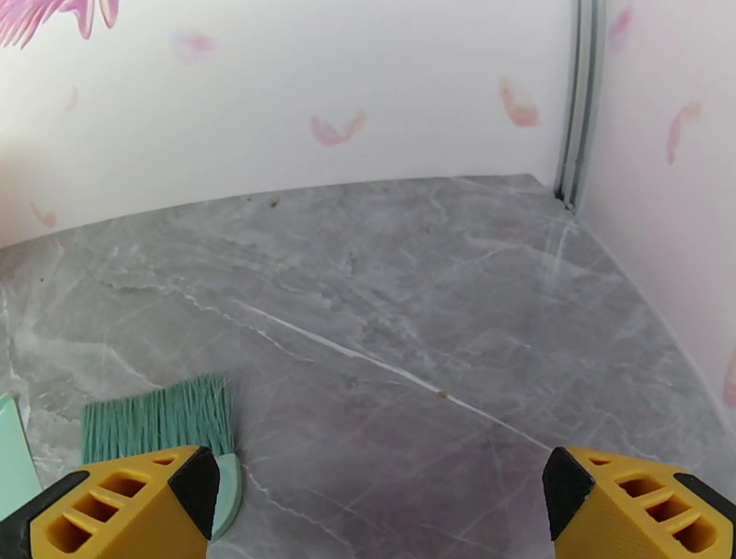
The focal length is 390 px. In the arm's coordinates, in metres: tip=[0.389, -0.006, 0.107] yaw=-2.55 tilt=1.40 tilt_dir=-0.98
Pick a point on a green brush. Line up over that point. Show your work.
Green brush: at (189, 412)
Going straight down, the gripper lands at: (388, 550)
Error right in the picture ≈ -0.126 m
Error up in the picture ≈ 0.080 m
Picture right, in the arm's axes = (cos(yaw), sin(yaw)) = (cos(-2.55), sin(-2.55)) = (-0.830, -0.558)
Picture up, in the arm's axes = (-sin(yaw), cos(yaw)) = (0.558, -0.830)
Move = error right × picture right + error up × picture up = -0.126 × (-0.830, -0.558) + 0.080 × (0.558, -0.830) = (0.149, 0.004) m
New position = tip + move = (0.389, -0.006) + (0.149, 0.004) = (0.538, -0.002) m
Length of the move = √(0.149² + 0.004²) = 0.149 m
Already lined up (within 0.02 m)? 0.149 ≥ 0.02, so no
